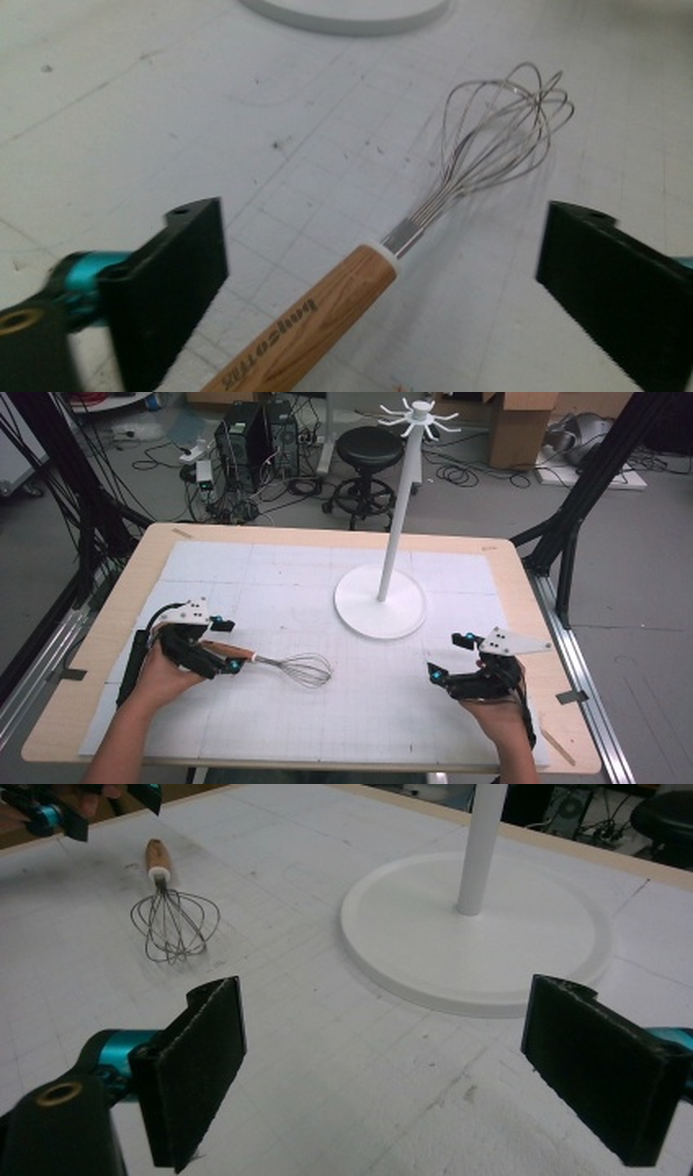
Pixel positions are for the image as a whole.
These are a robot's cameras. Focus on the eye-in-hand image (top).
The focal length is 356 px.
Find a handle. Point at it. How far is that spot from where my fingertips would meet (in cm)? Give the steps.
Where the fingertips would meet: pixel (376, 219), depth: about 11.4 cm
Handle: pixel (327, 314), depth: about 12.7 cm
Ahead = object depth - fingertip depth = 12.7 - 11.4 = 1.3 cm
Right of the fingertips: about -1.6 cm
Down from the fingertips: about 3.5 cm
Distance = sqrt(ahead^2 + right^2 + down^2) = sqrt(1.3^2 + (-1.6)^2 + 3.5^2) = 4.1 cm
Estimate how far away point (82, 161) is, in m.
0.18
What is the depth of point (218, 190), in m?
0.18
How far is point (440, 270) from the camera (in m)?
0.17
